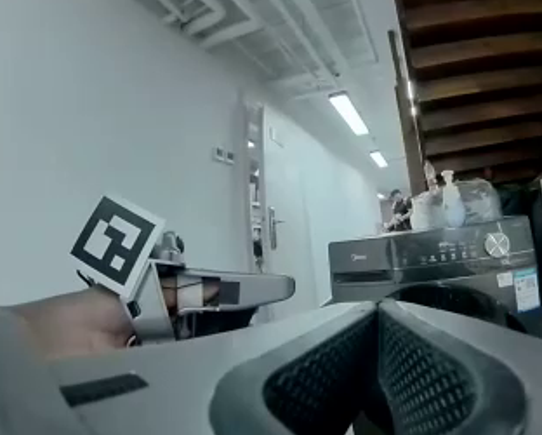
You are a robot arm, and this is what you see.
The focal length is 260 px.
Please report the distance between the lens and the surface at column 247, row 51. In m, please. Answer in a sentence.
The camera is 2.06 m from the surface at column 247, row 51.
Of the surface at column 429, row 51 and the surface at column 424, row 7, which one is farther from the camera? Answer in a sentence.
The surface at column 429, row 51 is the farther one.
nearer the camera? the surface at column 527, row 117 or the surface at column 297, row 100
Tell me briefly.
the surface at column 527, row 117
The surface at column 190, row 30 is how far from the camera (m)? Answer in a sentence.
I'd say 1.56 m.
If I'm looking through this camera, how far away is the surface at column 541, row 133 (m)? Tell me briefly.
Roughly 1.31 m from the viewpoint.
